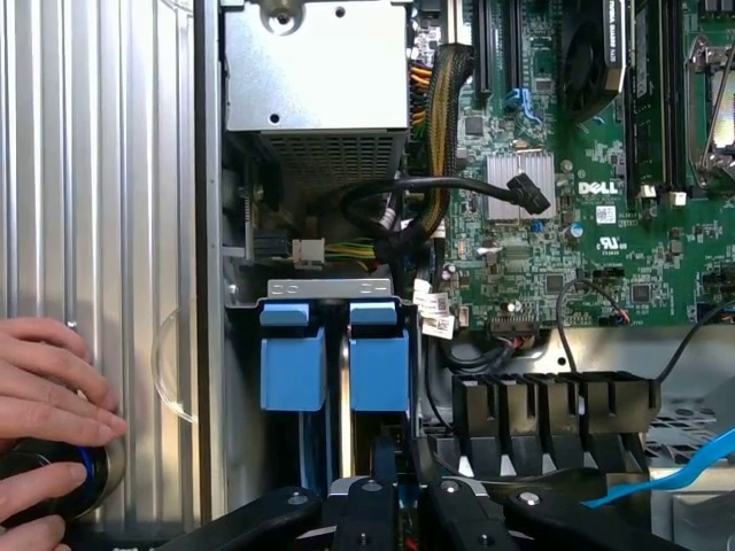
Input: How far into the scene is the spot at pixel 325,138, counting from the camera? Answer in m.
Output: 0.16 m
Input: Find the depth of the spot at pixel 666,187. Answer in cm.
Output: 29 cm
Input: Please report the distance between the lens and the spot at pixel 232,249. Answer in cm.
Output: 16 cm
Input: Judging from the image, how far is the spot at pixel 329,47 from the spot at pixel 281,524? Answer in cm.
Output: 14 cm
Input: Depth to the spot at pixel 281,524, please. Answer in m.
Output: 0.09 m
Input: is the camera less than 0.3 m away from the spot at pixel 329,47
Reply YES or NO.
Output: YES
